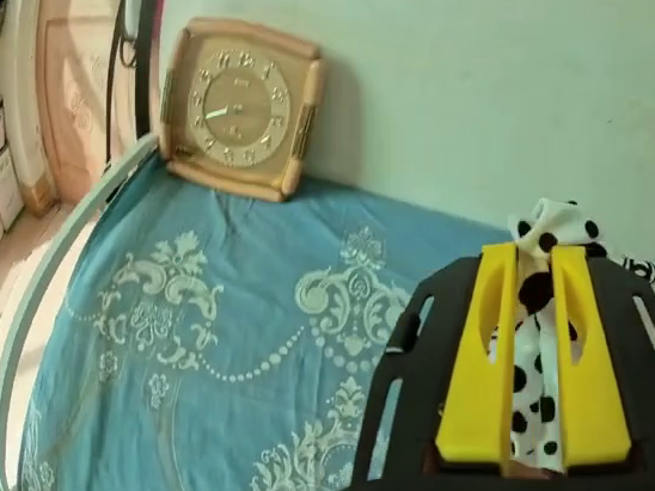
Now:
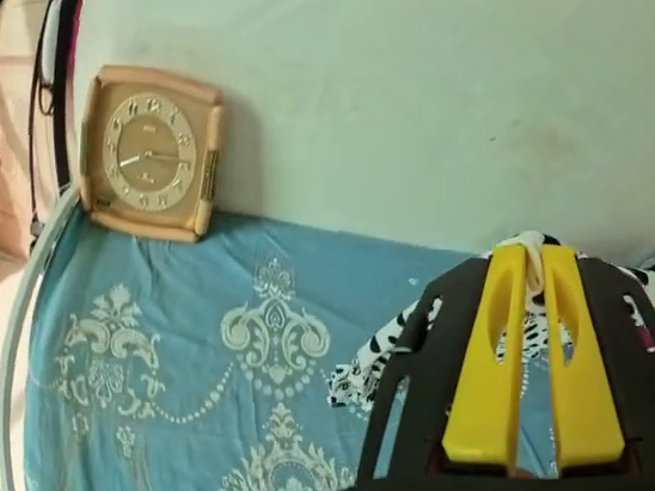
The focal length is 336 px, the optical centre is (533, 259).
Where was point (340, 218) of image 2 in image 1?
[440, 196]
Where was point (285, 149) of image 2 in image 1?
[388, 115]
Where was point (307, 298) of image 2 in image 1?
[398, 270]
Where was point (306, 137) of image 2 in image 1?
[411, 104]
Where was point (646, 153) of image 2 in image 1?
out of view
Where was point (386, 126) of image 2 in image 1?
[497, 97]
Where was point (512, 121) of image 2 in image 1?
[628, 101]
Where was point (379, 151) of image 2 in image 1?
[488, 124]
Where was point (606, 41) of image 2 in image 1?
out of view
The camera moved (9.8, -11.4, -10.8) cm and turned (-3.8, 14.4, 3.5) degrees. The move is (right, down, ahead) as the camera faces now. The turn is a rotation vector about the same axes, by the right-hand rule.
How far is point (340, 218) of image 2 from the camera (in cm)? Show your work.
In image 1: (440, 196)
Lens distortion: too large to triangulate
Depth by eye ≈ 113.4 cm
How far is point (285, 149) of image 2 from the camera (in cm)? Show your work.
In image 1: (388, 115)
Lens distortion: too large to triangulate
Depth by eye ≈ 85.3 cm
